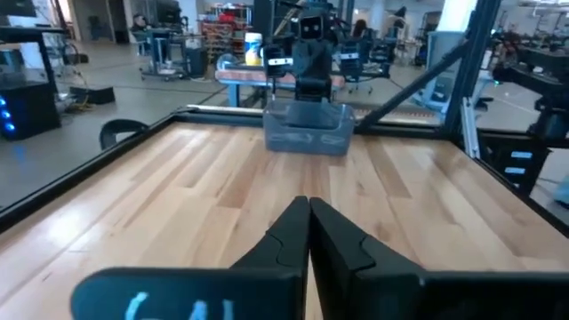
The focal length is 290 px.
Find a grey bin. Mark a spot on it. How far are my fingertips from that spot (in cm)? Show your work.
Where the fingertips would meet: at (313, 213), depth ~ 11.0 cm
Grey bin: at (318, 133), depth ~ 60.6 cm
Forward = object depth - fingertip depth = 60.6 - 11.0 = 49.6 cm
Right of the fingertips ~ 5.8 cm
Down from the fingertips ~ -8.0 cm
Total distance = sqrt(forward**2 + right**2 + down**2) = sqrt(49.6**2 + 5.8**2 + (-8.0)**2) = 50.6 cm
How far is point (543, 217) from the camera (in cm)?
43.3
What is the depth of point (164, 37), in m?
4.58
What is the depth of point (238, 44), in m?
4.62
